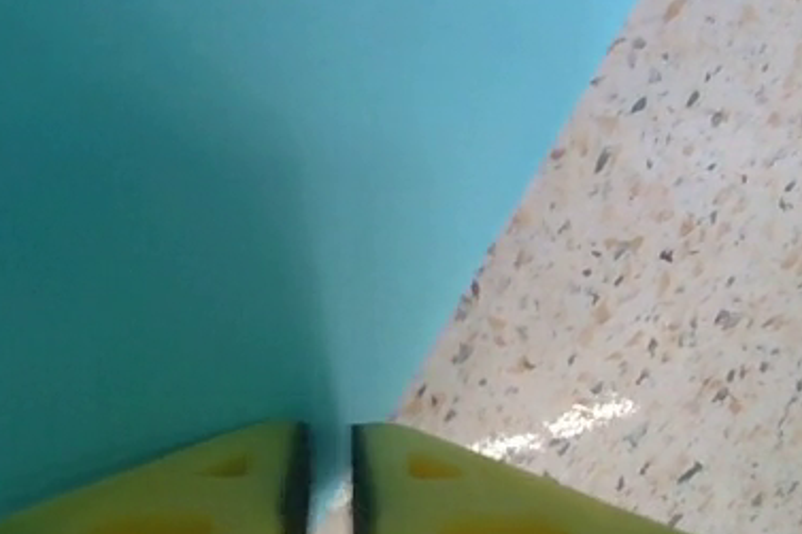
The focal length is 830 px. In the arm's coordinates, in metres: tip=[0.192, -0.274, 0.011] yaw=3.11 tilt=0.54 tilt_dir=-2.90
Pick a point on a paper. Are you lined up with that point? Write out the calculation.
Paper: pixel (62, 30)
Going straight down, the gripper lands at: (315, 445)
Error right in the picture: about -0.024 m
Error up in the picture: about 0.050 m
Picture right, in the arm's axes = (cos(yaw), sin(yaw)) = (cos(3.11), sin(3.11)) = (-1.000, 0.032)
Picture up, in the arm's axes = (-sin(yaw), cos(yaw)) = (-0.032, -1.000)
Move = error right * picture right + error up * picture up = -0.024 * (-1.000, 0.032) + 0.050 * (-0.032, -1.000) = (0.022, -0.051) m
Goal = tip + move = (0.192, -0.274) + (0.022, -0.051) = (0.214, -0.325) m
Distance to move = sqrt(0.022^2 + (-0.051)^2) = 0.056 m
Lined up (within 0.02 m)? 0.056 >= 0.02, so no
